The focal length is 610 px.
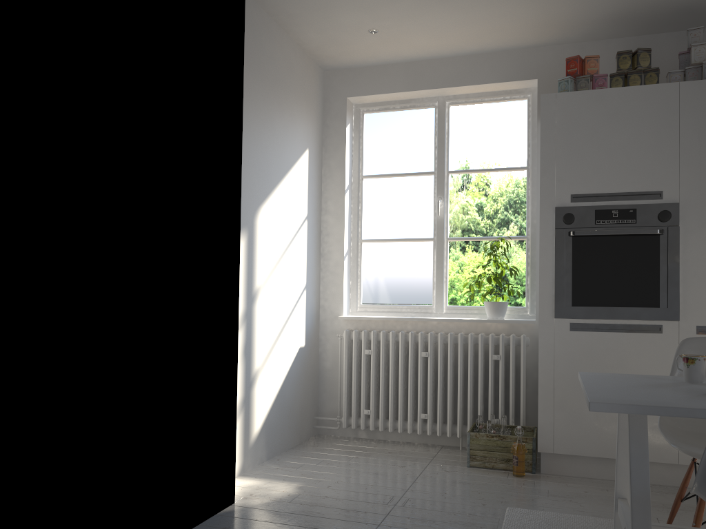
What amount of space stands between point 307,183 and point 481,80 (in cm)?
133

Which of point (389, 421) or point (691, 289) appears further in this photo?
point (389, 421)

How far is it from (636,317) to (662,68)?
1.59 meters

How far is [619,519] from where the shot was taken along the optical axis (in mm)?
2219

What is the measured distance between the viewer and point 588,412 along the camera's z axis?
326cm

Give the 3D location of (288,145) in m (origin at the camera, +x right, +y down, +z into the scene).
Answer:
(-0.40, -0.89, 3.79)

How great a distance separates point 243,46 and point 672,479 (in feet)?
9.97

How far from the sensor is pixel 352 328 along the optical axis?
4.23 metres

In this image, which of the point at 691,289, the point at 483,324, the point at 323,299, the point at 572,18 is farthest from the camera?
the point at 323,299

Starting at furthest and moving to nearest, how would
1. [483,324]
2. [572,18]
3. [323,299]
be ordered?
1. [323,299]
2. [483,324]
3. [572,18]

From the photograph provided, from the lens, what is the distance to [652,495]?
2994mm

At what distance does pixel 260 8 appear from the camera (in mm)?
3425

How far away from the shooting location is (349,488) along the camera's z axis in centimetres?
304

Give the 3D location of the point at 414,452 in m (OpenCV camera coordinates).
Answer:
(0.38, 1.02, 3.79)

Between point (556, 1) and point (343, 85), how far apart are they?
154 centimetres

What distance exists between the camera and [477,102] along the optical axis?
418 centimetres

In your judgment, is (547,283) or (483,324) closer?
(547,283)

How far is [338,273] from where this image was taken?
4275mm

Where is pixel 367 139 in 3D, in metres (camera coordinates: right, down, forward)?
(0.11, -1.08, 4.43)

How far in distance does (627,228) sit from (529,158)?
103 centimetres

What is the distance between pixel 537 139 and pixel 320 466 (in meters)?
2.41

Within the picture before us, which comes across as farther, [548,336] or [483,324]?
[483,324]

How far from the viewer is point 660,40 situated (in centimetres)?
367
